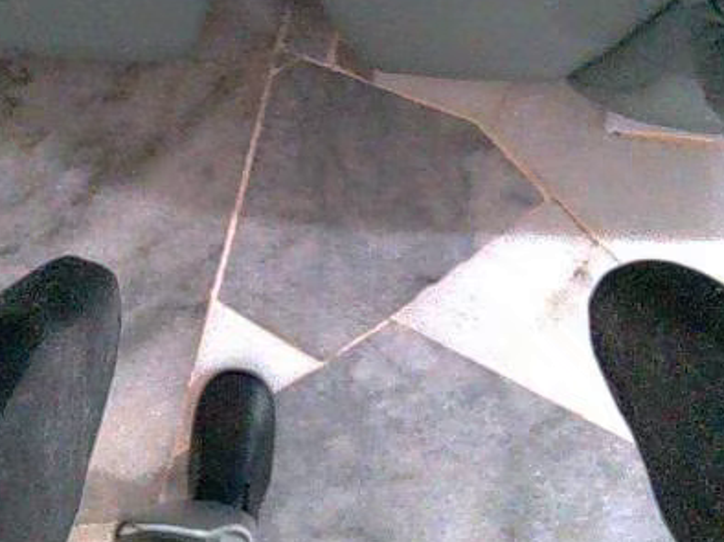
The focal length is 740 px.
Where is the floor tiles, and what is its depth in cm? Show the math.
Position in the image: (368, 191)
Edges: (321, 355), (420, 105)
Size in the image = sqrt((420 - 321)^2 + (355 - 105)^2) = 269 px
Physical size: about 22.8 cm
Depth = focal length * physical size / size in the image = 740 * 22.8 / 269 = 62.7 cm
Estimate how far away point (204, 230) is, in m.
0.634
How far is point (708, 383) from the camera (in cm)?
7.7
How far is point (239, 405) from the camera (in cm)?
60.4
